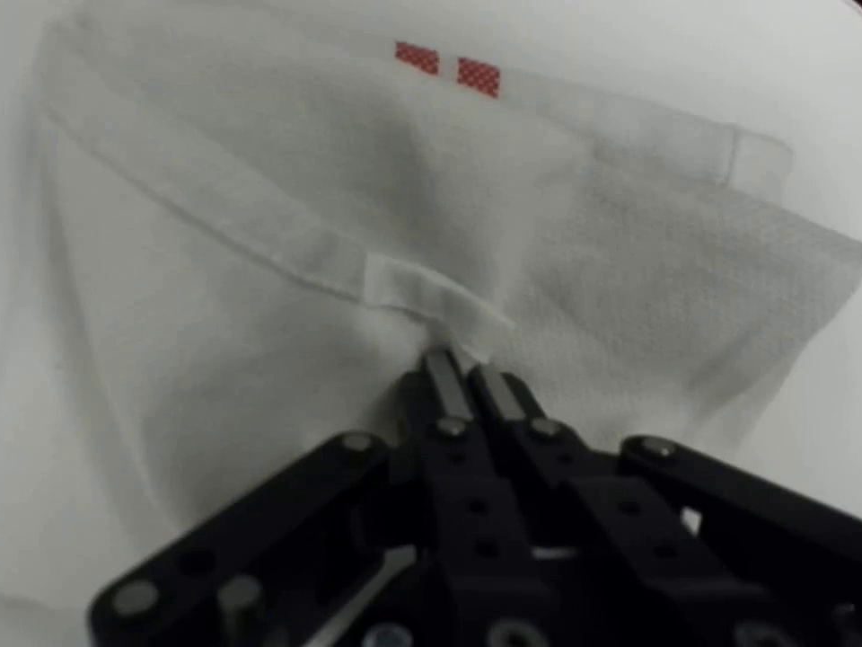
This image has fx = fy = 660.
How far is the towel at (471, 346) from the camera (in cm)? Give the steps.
Physical size ≈ 20.0 cm
Edges: (13, 290), (777, 384)
Size in the image = √((777 − 13)² + (384 − 290)²) = 770 px
Depth = focal length × physical size / size in the image = 660 × 20.0 / 770 = 17.1 cm
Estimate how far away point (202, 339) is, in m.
0.163
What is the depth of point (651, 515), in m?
0.097
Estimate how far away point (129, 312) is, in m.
0.161
